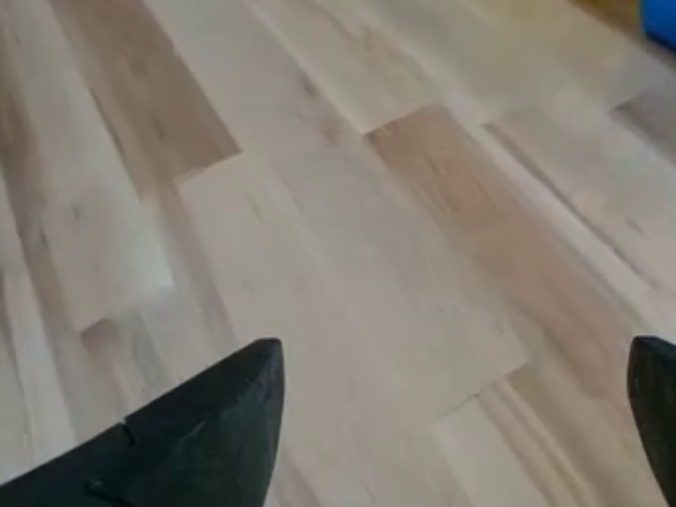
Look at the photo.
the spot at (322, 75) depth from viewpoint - 11.4 inches
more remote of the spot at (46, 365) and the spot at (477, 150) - the spot at (477, 150)
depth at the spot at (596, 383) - 7.0 inches
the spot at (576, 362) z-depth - 7.2 inches
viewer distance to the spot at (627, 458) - 6.5 inches
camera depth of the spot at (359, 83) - 11.1 inches
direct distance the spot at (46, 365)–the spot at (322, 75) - 6.5 inches
